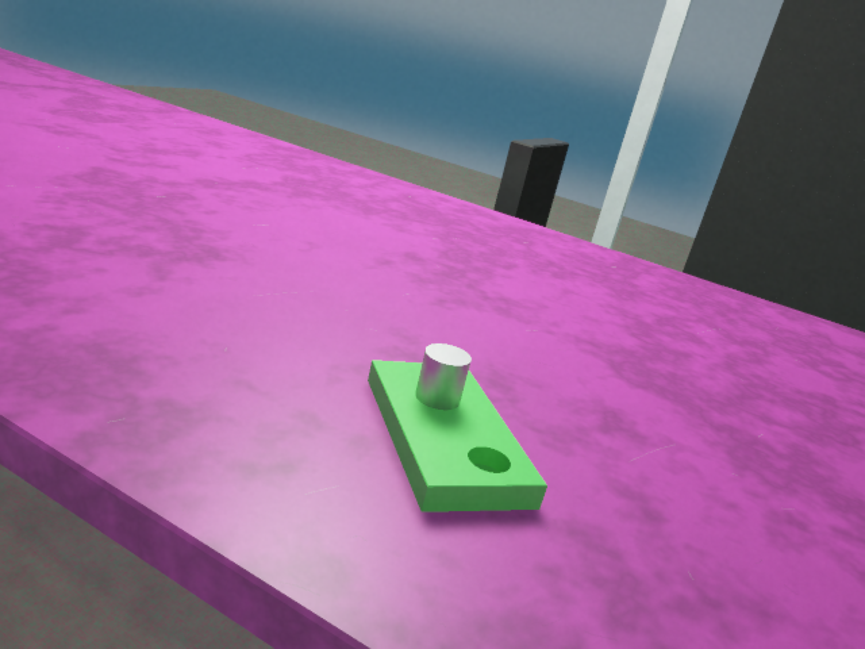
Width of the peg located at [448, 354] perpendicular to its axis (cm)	3
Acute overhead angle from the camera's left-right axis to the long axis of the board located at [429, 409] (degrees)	73
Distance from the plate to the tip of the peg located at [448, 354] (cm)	3
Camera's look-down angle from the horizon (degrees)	22
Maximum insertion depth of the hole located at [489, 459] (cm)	1
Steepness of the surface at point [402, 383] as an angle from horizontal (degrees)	0
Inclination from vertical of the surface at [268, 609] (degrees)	0
